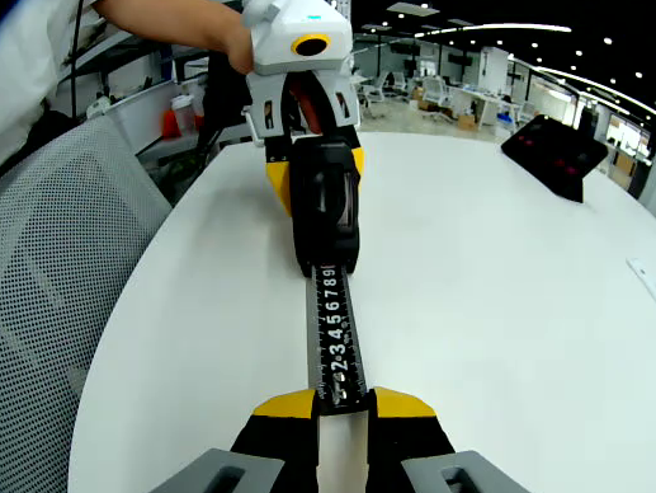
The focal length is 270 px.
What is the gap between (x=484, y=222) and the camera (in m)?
0.228

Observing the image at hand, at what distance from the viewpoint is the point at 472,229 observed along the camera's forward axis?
0.220m

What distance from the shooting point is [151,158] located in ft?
3.126

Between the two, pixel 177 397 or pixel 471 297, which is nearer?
pixel 177 397

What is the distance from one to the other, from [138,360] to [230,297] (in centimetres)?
7.9

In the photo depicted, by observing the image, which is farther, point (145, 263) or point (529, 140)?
point (529, 140)

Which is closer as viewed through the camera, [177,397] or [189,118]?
[177,397]

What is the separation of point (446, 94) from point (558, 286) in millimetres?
4547

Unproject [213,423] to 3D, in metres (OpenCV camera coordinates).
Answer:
(-0.059, 0.088, 0.105)

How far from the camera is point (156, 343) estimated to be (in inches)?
5.58

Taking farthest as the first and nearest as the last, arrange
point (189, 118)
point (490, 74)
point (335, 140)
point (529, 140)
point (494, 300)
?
point (490, 74) > point (189, 118) > point (529, 140) > point (335, 140) > point (494, 300)

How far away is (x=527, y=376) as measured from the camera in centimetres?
11.0

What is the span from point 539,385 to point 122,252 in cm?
37.0

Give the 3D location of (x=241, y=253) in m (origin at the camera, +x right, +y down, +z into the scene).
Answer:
(-0.071, 0.005, 0.213)

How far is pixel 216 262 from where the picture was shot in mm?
205

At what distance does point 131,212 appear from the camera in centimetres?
25.0

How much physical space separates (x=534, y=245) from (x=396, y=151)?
0.256 m

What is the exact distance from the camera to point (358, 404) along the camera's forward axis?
10.6 centimetres

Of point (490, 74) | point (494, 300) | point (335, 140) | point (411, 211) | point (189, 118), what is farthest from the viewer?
point (490, 74)

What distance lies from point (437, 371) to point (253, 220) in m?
0.211

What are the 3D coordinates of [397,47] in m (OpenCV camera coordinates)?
(1.330, -4.055, 4.236)

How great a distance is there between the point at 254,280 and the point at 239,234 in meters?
0.069

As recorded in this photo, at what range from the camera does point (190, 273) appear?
194 millimetres
